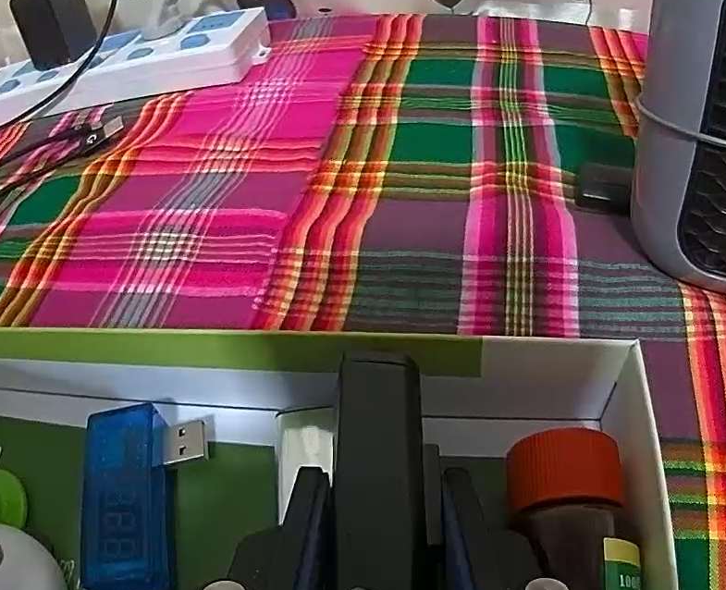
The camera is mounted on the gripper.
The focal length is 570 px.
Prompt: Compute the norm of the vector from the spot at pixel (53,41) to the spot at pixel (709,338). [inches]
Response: 16.5

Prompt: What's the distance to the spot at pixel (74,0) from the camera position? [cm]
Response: 33.2

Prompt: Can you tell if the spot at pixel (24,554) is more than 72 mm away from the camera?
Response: yes

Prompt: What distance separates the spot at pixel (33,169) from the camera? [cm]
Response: 29.1

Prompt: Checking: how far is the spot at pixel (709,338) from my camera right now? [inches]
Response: 6.2

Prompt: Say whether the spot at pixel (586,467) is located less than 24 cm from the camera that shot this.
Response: yes

